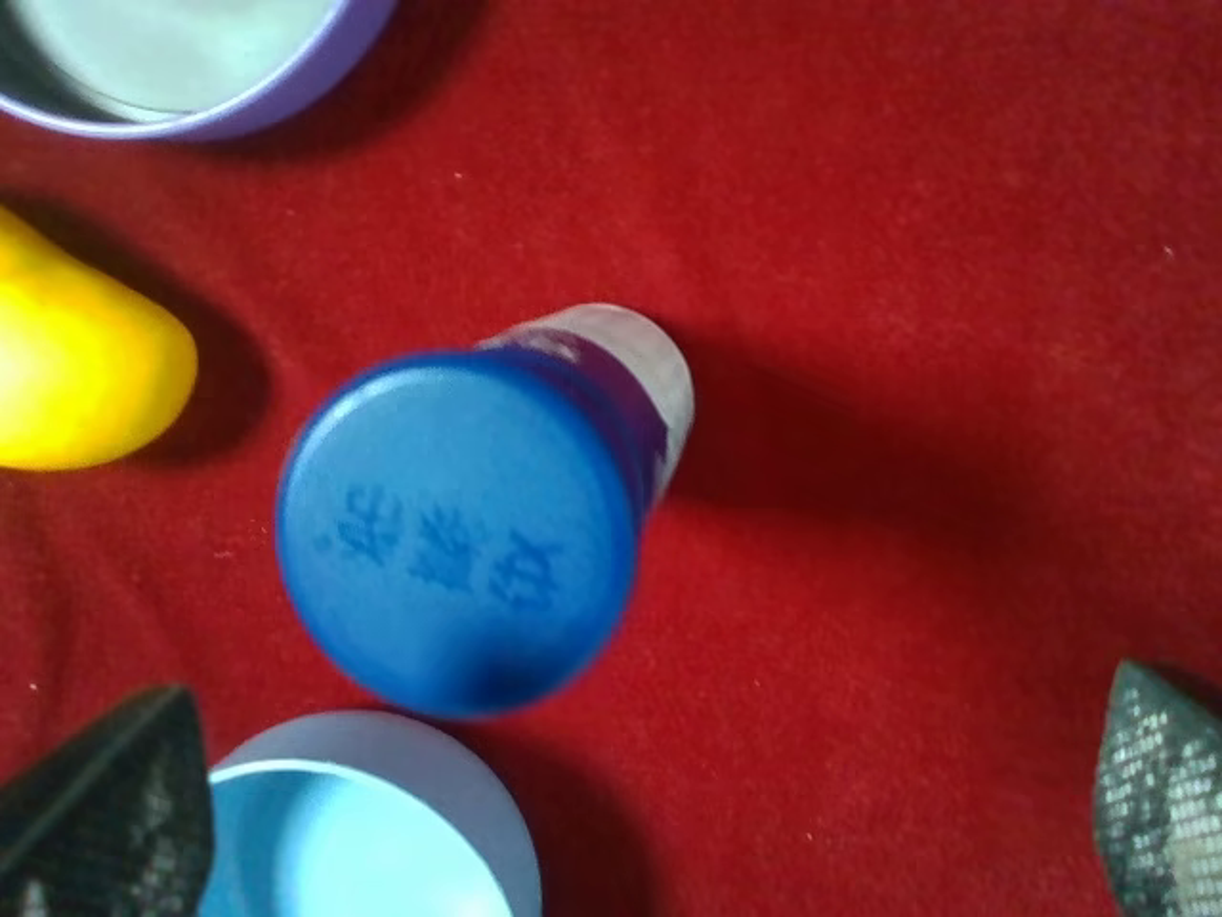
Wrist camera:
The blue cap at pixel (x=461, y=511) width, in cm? 5
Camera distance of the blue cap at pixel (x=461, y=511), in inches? 6
